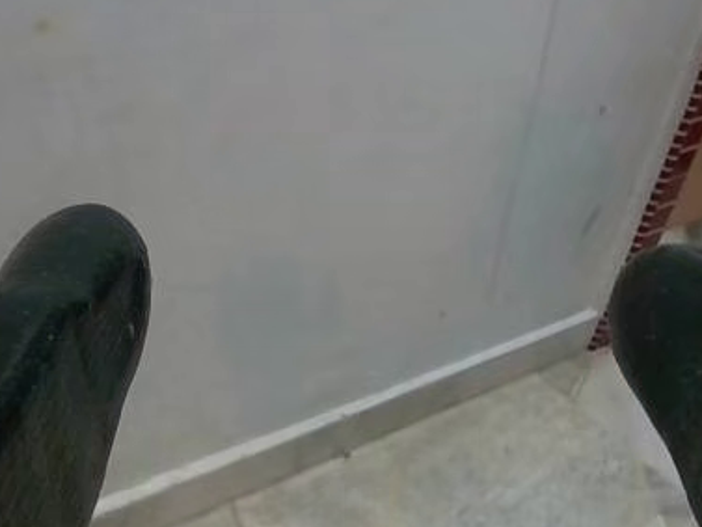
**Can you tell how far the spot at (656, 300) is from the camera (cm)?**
9.7

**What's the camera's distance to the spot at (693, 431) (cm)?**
8.7

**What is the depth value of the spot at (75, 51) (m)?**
0.578

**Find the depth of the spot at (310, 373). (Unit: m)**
0.973

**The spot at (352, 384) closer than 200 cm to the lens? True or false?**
true

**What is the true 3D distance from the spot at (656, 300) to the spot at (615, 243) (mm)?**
1177

